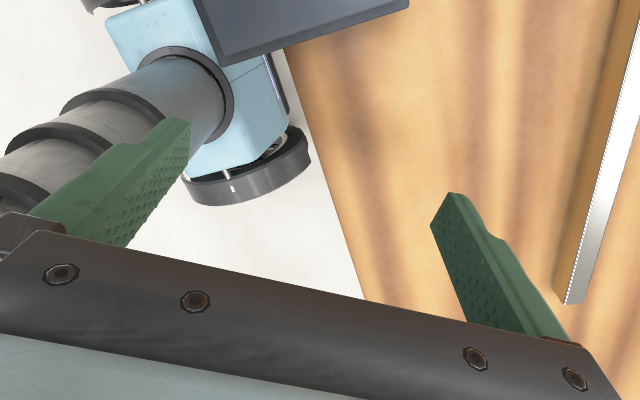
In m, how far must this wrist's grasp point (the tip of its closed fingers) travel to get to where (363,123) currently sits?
0.09

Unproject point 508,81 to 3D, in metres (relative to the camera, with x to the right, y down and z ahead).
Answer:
(0.113, -0.071, 0.211)

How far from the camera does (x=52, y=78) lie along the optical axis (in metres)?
1.06

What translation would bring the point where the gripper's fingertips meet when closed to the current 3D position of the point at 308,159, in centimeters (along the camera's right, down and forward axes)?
(-3.0, -9.5, 75.6)

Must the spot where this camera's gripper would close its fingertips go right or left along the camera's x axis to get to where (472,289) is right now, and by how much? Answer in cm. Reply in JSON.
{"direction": "right", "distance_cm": 5.2}

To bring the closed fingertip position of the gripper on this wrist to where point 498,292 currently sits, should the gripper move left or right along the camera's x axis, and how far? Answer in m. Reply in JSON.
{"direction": "right", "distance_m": 0.054}

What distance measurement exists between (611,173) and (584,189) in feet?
0.06

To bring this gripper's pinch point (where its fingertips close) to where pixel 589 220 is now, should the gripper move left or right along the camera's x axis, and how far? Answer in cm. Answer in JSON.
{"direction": "right", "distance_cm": 18.3}

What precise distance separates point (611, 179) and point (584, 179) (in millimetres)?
15

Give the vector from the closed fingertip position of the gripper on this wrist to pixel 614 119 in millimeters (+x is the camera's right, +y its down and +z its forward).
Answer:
(170, -37, 50)

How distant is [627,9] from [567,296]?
201 mm

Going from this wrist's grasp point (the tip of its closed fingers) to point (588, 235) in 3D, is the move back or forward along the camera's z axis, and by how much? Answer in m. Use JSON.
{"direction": "forward", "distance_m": 0.093}

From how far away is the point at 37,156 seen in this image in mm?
335

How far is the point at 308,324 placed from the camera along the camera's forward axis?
0.197 ft

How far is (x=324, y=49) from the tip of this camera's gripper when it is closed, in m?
0.09

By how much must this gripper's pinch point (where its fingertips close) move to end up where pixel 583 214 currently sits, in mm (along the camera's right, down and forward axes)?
(180, 20, 88)

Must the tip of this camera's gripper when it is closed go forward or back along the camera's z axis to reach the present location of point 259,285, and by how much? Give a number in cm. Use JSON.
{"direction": "back", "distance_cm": 8.8}

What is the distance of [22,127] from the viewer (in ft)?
3.77

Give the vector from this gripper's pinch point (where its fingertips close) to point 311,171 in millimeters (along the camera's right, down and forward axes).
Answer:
(-29, -87, 1046)

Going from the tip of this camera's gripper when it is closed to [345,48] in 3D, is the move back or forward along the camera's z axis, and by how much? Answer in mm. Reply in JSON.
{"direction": "forward", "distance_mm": 52}
